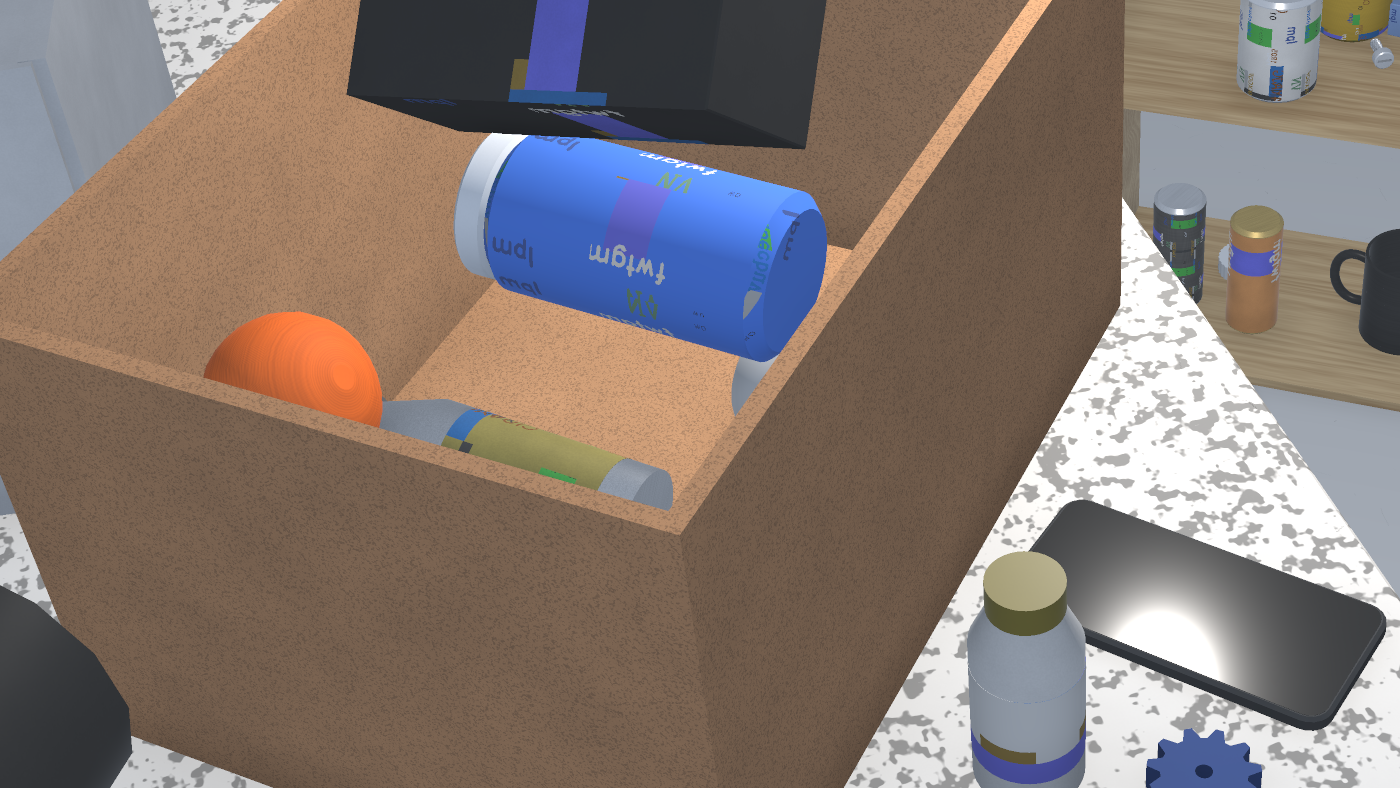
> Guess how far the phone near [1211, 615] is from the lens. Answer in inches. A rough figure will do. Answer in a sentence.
That's 39 inches.
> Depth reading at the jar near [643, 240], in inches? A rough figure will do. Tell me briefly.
Estimated at 39 inches.
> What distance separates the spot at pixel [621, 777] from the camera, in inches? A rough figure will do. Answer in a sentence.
I'd estimate 33 inches.
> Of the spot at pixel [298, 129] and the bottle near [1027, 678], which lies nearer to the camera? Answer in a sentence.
The closer one is the bottle near [1027, 678].
